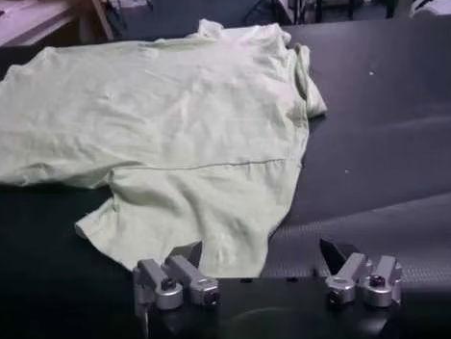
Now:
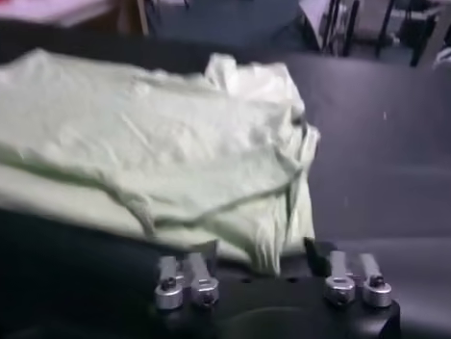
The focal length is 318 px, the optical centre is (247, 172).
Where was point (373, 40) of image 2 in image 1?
[344, 4]
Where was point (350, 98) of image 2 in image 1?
[332, 61]
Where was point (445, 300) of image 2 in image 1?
out of view
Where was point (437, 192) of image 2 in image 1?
[442, 138]
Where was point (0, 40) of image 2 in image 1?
out of view
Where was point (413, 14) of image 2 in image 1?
out of view
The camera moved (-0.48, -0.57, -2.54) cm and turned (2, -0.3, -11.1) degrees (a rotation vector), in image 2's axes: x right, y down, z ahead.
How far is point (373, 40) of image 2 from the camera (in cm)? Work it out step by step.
Match in image 1: (344, 4)
Lens distortion: small
Corrected for the turn = (344, 4) rotated by (-2, 0.3, 11.1) degrees = (373, 39)
Shift in y = 39 - 40 = -1 px, too small to triangulate
Estimated depth ≈ 337.7 cm
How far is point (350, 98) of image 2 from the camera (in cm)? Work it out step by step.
Match in image 1: (332, 61)
Lens distortion: small
Corrected for the turn = (332, 61) rotated by (-2, 0.3, 11.1) degrees = (351, 91)
Shift in y = 91 - 98 = -7 px, too small to triangulate
Estimated depth ≈ 54.0 cm
